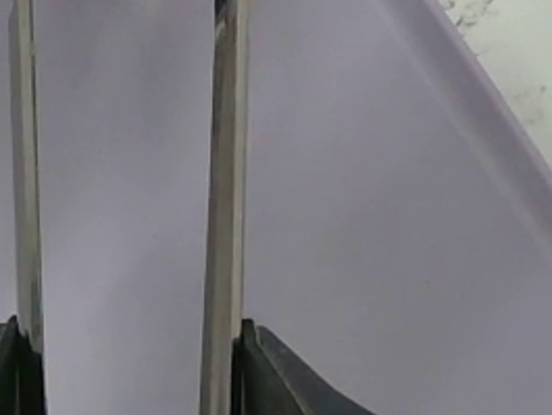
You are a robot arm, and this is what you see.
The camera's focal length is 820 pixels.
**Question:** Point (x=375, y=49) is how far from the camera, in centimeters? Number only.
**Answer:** 22.5

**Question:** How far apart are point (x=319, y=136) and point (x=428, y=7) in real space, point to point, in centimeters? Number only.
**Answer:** 4.4

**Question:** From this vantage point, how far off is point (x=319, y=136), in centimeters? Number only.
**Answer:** 22.3

